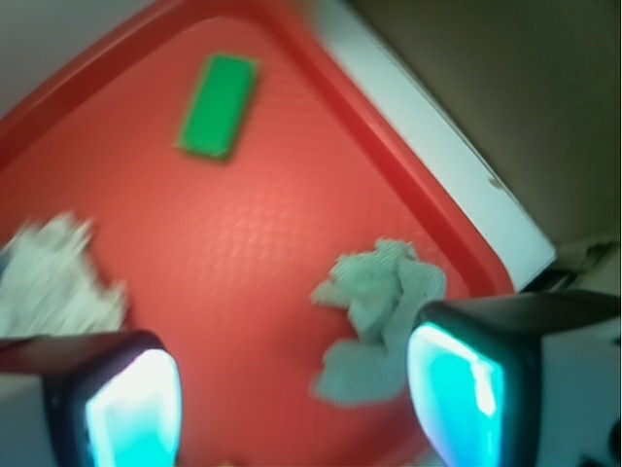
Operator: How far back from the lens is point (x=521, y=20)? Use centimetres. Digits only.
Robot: 12.5
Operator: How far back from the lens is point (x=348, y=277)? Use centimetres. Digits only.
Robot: 17.7
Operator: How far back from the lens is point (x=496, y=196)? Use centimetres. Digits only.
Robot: 19.4
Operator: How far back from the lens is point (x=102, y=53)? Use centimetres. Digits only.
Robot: 19.1
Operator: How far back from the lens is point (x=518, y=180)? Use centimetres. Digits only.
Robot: 18.4
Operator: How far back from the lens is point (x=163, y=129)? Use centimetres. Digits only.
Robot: 19.5
